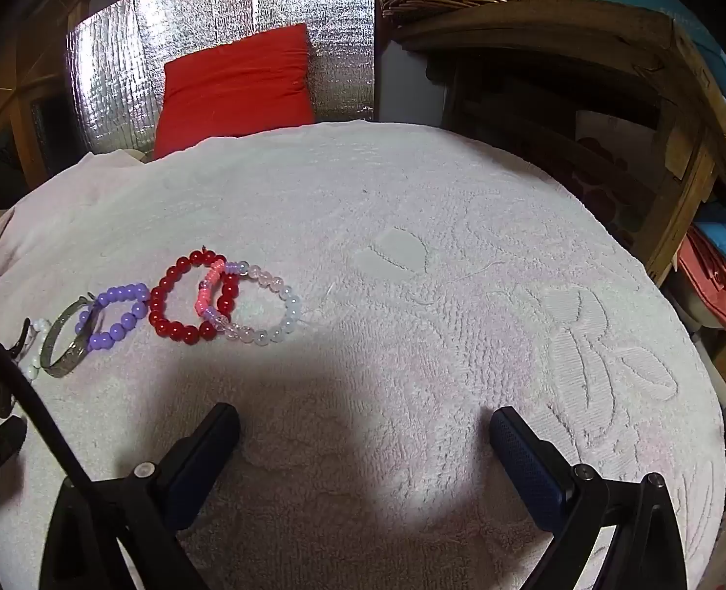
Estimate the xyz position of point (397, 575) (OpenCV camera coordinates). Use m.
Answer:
(0.011, 0.085, 0.062)

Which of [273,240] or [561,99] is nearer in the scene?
[273,240]

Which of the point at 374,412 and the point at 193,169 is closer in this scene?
the point at 374,412

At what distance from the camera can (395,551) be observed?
68mm

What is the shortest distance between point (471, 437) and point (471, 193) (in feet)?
0.703

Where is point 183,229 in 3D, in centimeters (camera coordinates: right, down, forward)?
(-14.1, -5.5, 20.4)

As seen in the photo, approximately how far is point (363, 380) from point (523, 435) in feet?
0.214

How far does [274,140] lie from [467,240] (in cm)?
35.2

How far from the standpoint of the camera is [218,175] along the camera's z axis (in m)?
0.296

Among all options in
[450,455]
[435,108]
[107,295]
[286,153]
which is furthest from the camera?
[435,108]

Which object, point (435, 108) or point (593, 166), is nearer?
point (593, 166)

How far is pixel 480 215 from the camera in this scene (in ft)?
0.710

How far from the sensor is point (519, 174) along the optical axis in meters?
0.309

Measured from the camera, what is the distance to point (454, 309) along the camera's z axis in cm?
14.5

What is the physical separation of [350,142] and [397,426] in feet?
1.177

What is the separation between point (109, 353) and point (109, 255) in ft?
0.401

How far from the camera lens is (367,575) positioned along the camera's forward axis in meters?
0.062

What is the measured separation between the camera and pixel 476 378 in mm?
116

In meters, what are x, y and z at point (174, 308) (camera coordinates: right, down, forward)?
(-0.104, 0.005, 0.143)

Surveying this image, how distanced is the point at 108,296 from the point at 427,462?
0.207m

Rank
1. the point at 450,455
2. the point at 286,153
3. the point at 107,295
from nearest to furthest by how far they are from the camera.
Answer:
the point at 450,455 < the point at 107,295 < the point at 286,153

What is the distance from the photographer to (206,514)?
0.073m

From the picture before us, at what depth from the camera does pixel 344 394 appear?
0.112 m
